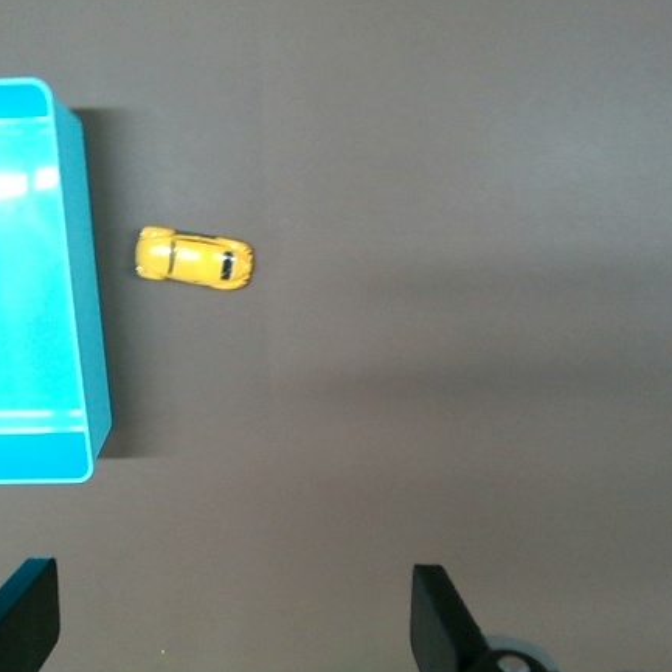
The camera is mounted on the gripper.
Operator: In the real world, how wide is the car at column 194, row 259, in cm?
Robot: From the image, the width of the car at column 194, row 259 is estimated at 4.3 cm.
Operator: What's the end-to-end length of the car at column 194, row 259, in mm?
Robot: The object referred to as the car at column 194, row 259 is roughly 108 mm long.
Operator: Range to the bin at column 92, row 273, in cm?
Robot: From where the picture was taken, the bin at column 92, row 273 is about 55.0 cm away.
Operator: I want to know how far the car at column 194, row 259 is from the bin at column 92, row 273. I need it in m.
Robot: The Euclidean distance from the car at column 194, row 259 to the bin at column 92, row 273 measures 0.097 m.
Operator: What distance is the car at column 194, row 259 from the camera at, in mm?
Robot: The car at column 194, row 259 appears at a camera distance of 537 mm.
